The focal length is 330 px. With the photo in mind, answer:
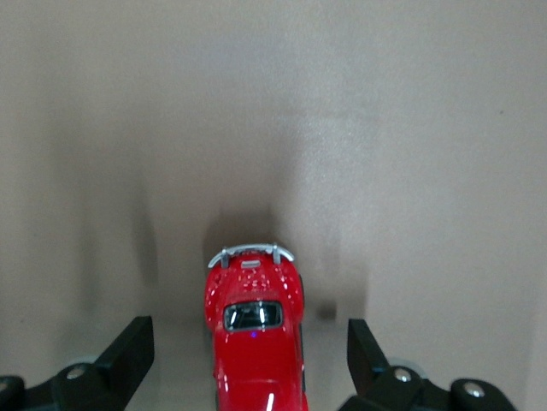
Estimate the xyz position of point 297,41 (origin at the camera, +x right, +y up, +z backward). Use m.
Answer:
(0.010, 0.077, -0.154)

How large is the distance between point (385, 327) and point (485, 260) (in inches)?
2.49

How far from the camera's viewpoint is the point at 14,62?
0.486ft

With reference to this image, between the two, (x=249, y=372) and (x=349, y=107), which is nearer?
(x=249, y=372)

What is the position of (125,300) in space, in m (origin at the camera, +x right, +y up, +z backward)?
(-0.076, -0.047, -0.166)

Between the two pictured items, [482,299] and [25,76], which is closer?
[25,76]

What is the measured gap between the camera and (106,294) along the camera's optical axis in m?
0.165

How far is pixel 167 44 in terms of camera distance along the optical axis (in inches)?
5.93

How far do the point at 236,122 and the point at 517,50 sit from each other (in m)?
0.141

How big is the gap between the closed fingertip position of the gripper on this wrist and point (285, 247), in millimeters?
43

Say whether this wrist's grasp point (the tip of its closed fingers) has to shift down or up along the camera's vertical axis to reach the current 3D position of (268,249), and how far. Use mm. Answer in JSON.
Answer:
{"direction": "up", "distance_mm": 40}

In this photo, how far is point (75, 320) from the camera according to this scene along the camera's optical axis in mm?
166

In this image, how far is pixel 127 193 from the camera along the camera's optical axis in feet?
0.521

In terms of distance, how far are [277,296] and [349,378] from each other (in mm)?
78

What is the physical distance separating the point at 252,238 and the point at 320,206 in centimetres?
3.7

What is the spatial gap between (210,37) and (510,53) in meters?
0.145

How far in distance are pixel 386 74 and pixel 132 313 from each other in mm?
173

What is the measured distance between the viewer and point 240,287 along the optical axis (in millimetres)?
143

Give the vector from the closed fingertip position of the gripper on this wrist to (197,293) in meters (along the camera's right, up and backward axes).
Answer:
(-0.029, 0.016, -0.004)

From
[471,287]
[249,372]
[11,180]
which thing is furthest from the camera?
[471,287]

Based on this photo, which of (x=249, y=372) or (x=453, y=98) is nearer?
(x=249, y=372)

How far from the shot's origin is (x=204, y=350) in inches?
6.78

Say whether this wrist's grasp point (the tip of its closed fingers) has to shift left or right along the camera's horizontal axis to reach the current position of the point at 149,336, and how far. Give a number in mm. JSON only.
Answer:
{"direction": "left", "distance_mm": 45}

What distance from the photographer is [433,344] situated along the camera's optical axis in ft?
0.588

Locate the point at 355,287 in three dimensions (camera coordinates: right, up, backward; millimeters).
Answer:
(42, -42, -172)

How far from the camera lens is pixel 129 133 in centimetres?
15.5

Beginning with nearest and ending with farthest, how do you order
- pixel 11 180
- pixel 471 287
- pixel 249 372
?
pixel 249 372, pixel 11 180, pixel 471 287
